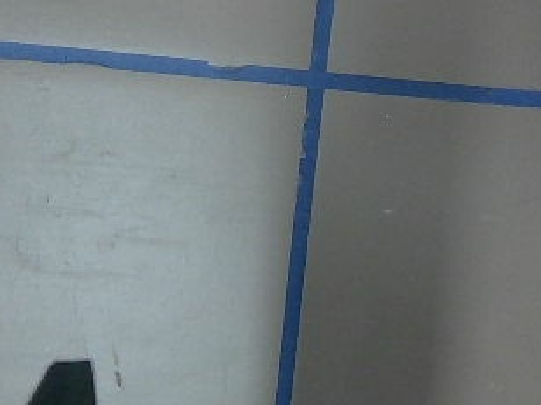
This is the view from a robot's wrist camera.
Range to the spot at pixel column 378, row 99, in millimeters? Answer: roughly 471 mm
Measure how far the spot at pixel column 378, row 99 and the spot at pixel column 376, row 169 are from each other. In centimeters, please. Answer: roughly 4 cm
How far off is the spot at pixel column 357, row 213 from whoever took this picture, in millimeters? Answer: roughly 483 mm
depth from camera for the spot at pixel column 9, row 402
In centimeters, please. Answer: roughly 50 cm
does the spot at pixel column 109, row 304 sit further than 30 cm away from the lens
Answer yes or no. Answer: yes
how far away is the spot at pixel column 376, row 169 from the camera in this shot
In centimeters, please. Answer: roughly 48 cm
